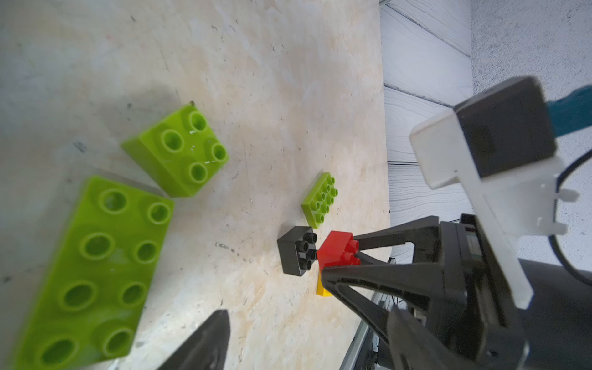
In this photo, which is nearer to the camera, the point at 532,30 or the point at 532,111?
the point at 532,111

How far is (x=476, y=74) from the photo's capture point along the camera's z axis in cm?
50.1

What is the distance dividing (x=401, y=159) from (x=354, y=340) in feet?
1.500

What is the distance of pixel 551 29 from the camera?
43.1cm

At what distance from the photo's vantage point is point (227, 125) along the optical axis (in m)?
0.144

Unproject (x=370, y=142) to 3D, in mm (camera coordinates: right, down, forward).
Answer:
(165, -85, 460)

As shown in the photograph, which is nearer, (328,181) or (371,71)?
(328,181)

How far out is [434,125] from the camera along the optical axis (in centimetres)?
8.4

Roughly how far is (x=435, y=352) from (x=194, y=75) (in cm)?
16.2

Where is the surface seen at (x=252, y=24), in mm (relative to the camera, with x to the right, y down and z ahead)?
(-33, -114, 168)

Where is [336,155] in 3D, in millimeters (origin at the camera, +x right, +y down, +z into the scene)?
(59, -38, 299)

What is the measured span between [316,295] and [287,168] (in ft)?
0.461

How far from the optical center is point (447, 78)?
1.728 ft

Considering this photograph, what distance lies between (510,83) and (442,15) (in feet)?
2.087

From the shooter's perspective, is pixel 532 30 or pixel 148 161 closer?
pixel 148 161

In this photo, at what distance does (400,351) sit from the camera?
0.078m

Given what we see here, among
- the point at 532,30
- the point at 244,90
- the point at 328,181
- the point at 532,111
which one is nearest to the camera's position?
the point at 532,111

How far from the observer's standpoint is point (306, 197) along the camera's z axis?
221 millimetres

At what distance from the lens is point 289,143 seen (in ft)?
0.669

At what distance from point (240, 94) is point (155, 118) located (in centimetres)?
6.3

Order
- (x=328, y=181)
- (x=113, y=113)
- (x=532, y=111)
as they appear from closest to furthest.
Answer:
1. (x=532, y=111)
2. (x=113, y=113)
3. (x=328, y=181)

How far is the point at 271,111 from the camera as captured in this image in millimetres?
183

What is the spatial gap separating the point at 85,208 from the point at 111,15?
7.7 cm
